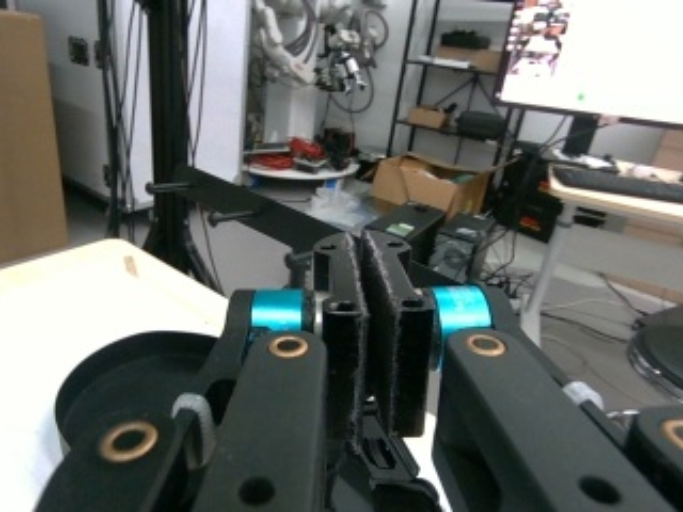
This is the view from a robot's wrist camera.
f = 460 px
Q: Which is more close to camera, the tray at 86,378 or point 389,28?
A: Looks like the tray at 86,378.
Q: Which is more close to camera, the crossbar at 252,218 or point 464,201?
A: Looks like the crossbar at 252,218.
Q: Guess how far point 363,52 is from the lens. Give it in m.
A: It's 3.101 metres away.
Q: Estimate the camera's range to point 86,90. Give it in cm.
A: Point 86,90 sits about 203.3 centimetres away.
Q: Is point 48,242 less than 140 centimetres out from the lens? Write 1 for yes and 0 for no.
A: 0
